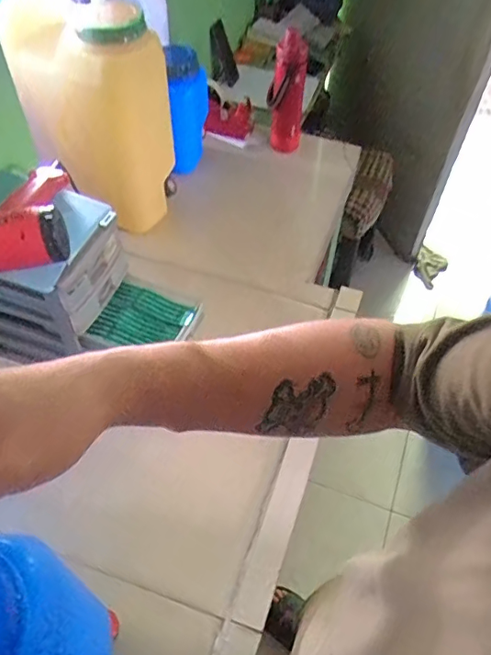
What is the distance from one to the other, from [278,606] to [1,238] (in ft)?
3.511

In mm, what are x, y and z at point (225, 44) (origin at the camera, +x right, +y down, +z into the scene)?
(-53, -757, 1429)

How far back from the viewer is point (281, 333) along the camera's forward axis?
342 mm

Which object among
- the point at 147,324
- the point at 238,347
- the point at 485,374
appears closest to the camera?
the point at 485,374

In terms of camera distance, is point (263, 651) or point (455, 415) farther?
point (263, 651)

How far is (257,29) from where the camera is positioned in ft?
5.305

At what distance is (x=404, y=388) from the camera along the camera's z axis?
356 mm

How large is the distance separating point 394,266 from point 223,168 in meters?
1.074

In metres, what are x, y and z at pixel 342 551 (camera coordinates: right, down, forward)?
(0.266, 0.611, 1.376)

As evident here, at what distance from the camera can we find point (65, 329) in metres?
0.782

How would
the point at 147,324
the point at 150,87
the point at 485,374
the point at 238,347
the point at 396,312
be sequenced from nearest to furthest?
the point at 485,374 < the point at 238,347 < the point at 147,324 < the point at 150,87 < the point at 396,312

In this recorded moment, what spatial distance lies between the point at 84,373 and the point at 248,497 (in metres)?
0.543

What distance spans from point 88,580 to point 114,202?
705 mm

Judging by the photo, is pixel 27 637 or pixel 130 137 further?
pixel 130 137

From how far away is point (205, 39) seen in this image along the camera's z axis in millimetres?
1398

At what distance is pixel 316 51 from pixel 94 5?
2.257 feet

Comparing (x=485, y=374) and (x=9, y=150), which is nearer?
(x=485, y=374)

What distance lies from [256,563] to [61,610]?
1.177ft

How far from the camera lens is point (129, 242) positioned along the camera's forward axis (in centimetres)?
111.5

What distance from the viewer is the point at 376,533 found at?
4.591 ft

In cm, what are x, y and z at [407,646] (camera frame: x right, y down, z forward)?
(9.1, 17.9, 28.0)

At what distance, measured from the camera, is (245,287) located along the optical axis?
110.0 centimetres

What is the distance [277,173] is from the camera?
128.7 centimetres
